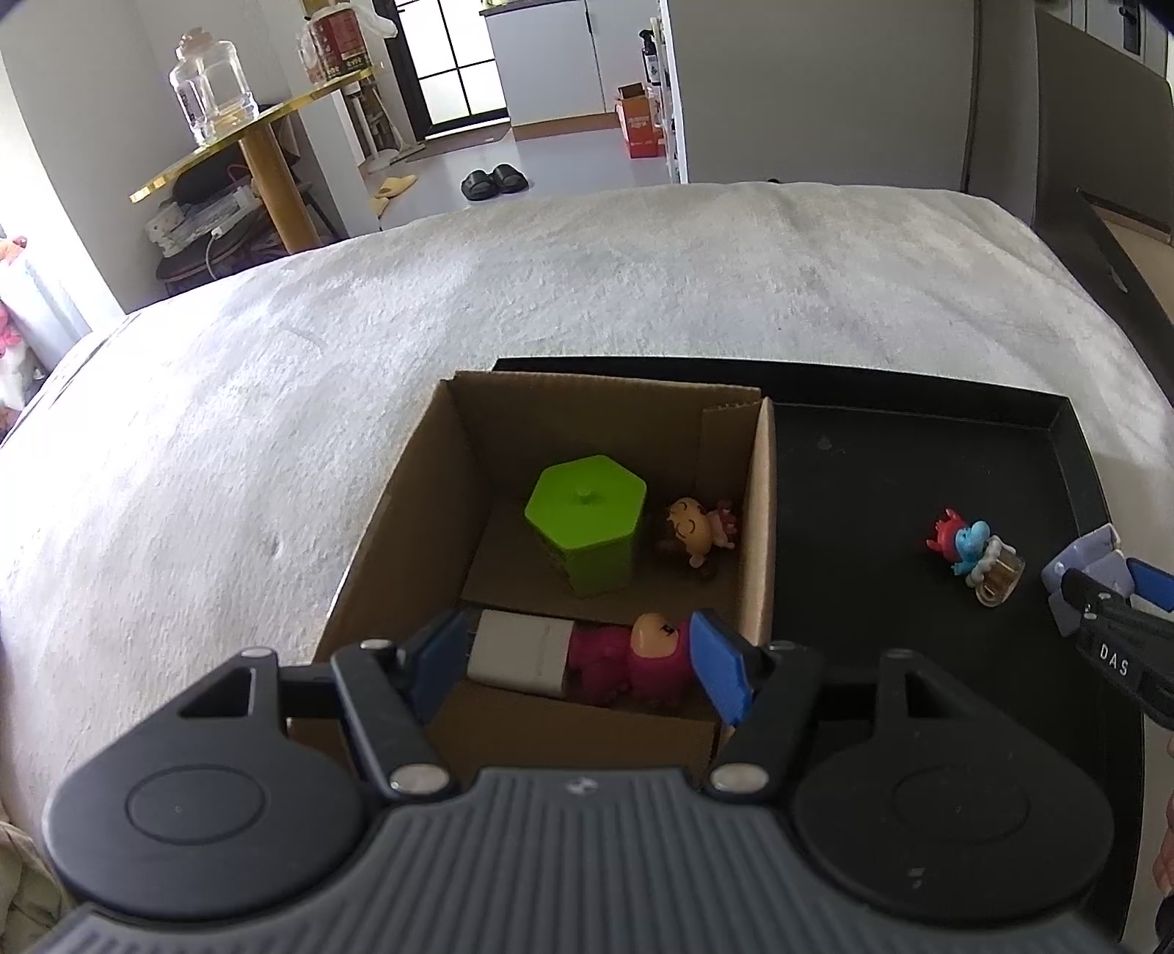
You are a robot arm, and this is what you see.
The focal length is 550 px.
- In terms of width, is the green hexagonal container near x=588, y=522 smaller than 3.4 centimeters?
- no
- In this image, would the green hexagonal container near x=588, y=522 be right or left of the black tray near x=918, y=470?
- left
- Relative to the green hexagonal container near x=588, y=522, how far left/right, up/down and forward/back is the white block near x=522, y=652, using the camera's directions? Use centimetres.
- left 3.0 centimeters, then down 6.2 centimeters, then forward 0.2 centimeters
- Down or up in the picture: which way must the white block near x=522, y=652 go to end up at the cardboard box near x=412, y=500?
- up
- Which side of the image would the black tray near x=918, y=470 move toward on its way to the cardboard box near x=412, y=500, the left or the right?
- left
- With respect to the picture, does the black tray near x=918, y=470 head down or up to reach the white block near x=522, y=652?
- down
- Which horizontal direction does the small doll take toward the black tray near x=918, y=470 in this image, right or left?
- right
